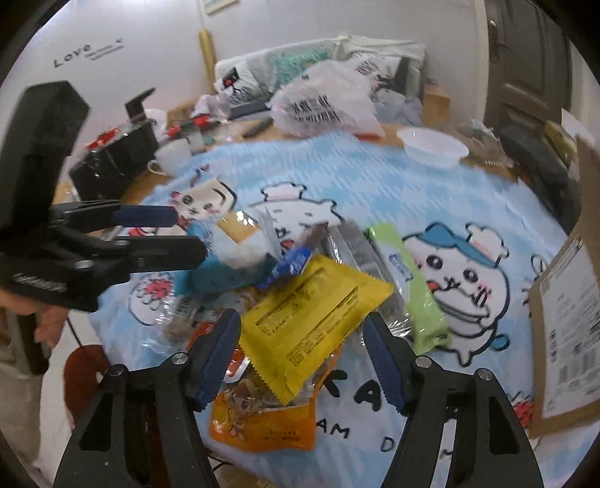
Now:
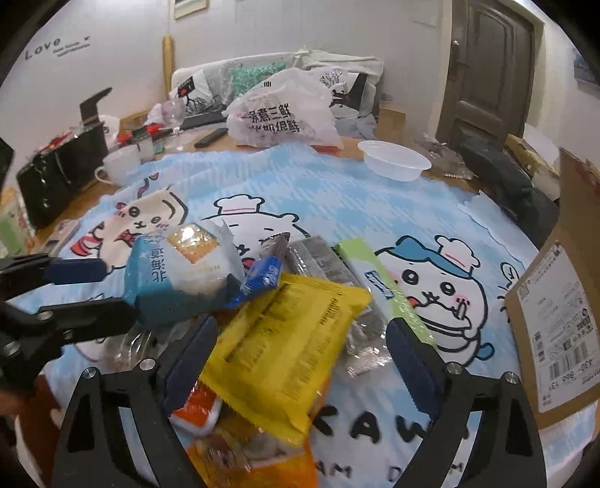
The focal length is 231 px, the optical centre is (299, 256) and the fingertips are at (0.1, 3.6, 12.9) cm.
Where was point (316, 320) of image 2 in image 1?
[334, 304]
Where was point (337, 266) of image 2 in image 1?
[365, 248]
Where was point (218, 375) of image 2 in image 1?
[248, 335]
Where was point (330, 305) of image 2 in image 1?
[350, 291]
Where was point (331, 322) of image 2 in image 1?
[346, 307]
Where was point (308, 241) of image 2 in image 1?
[342, 226]
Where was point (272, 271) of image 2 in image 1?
[300, 260]
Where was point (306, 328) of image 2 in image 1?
[324, 308]
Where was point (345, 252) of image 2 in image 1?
[374, 236]
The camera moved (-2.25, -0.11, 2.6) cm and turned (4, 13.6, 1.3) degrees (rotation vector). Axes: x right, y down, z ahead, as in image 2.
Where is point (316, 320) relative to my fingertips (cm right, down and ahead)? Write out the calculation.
In image 1: (334, 304)
Lens distortion: small
With the camera's turn undone = (334, 304) rotated by (-4, -13.6, -1.3) degrees = (280, 321)
Shift in x = 280 - 316 = -36 px
Pixels from centre = 280 - 299 = -19 px
Depth = (focal length · move right - pixels from centre · move ahead) / shift = (231 · (-2.25) - (-19) · 2.6) / (-36) = (-519.75 - (-49.4)) / (-36) = -470.35 / (-36) = 13.1 cm
Right of the camera ≈ 1.0 cm
Down from the camera ≈ 3.8 cm
Offset = (right, down, depth) - fingertips = (1.0, 3.8, 13.1) - (0.1, 3.6, 12.9) = (0.9, 0.2, 0.2) cm
Between the fingers? yes
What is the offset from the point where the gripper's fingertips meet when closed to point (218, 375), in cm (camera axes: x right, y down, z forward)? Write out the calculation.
In image 1: (248, 335)
Lens distortion: too large to triangulate
Depth ≈ 11.0 cm
Right of the camera ≈ -4.5 cm
Down from the camera ≈ 6.6 cm
Offset = (right, down, depth) - fingertips = (-4.5, 6.6, 11.0) - (0.1, 3.6, 12.9) = (-4.6, 3.0, -1.9) cm
Between the fingers? no
